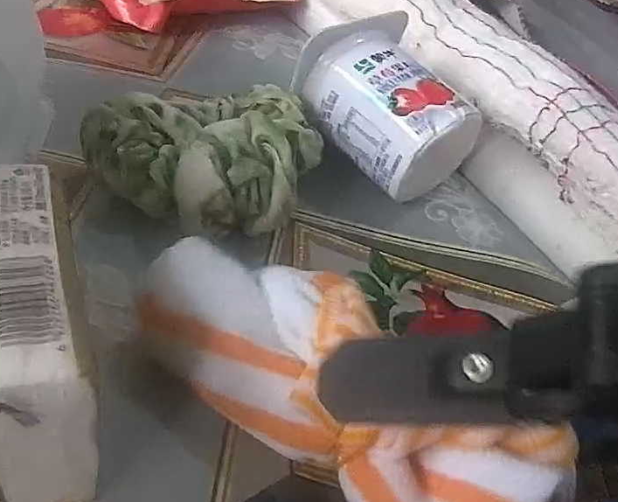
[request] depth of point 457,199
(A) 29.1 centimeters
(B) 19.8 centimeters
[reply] A
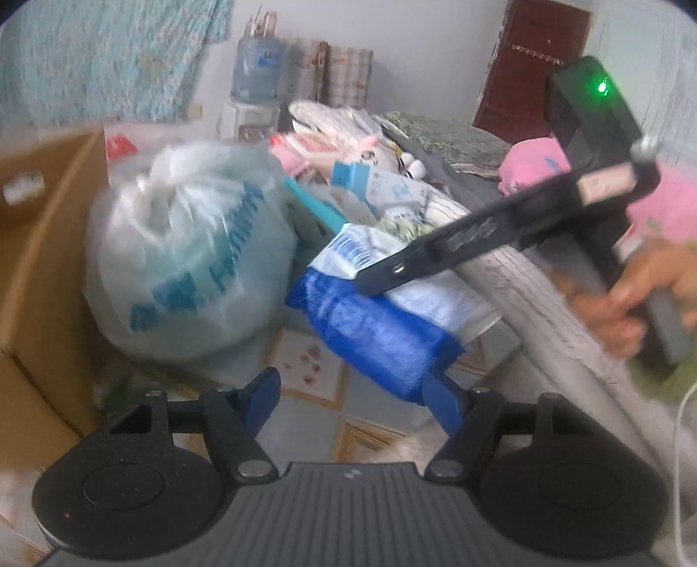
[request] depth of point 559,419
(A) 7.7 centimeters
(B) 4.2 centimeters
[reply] A
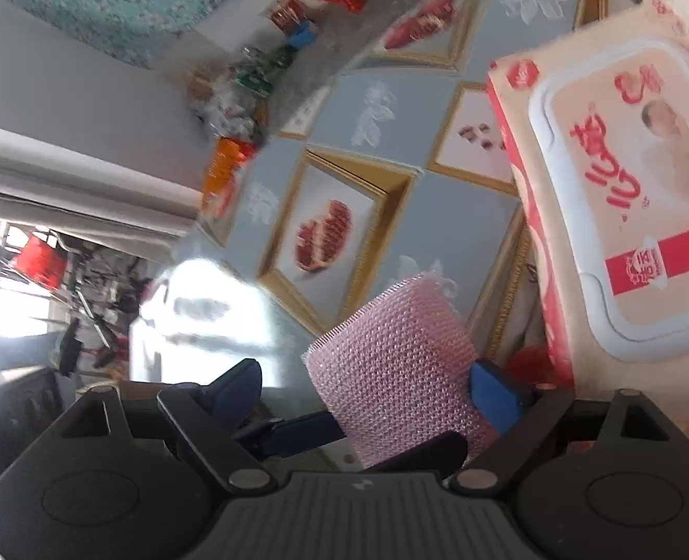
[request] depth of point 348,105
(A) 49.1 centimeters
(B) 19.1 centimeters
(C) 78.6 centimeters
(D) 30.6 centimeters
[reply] D
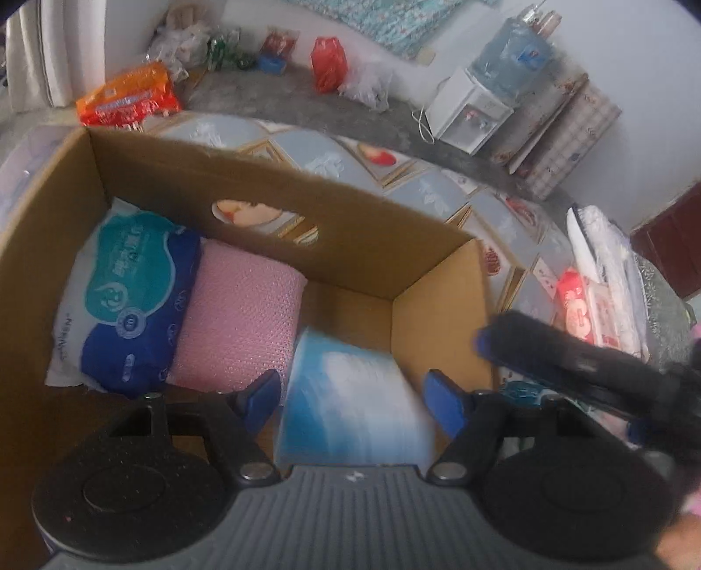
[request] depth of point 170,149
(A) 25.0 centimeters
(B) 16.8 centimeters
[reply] B
